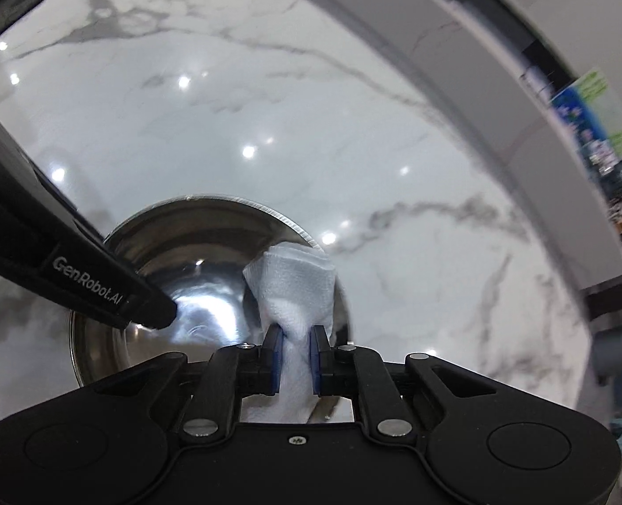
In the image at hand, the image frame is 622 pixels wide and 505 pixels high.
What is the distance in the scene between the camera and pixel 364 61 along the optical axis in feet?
1.214

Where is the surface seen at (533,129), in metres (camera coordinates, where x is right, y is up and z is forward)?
(0.861, 0.472, 1.003)

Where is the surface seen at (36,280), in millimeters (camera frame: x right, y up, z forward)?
(-68, -7, 61)

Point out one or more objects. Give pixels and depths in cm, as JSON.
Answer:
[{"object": "folded white cloth", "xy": [295, 279], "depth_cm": 14.5}, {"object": "grey ledge", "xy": [454, 67], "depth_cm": 107.2}]

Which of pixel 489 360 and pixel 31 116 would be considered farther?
pixel 489 360

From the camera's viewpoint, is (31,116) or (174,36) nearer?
(31,116)

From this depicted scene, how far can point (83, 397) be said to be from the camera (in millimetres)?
56

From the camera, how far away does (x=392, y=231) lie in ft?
0.942

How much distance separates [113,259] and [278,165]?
0.194 m

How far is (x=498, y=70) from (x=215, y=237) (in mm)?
1294

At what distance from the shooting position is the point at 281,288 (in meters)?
0.144

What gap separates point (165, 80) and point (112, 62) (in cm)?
6.5

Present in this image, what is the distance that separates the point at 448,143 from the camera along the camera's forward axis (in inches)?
14.74

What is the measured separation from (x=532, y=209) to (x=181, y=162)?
1.441m

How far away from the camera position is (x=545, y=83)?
105.6 centimetres

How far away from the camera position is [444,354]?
26.7cm

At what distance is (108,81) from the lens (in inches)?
9.02

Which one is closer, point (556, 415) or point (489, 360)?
point (556, 415)
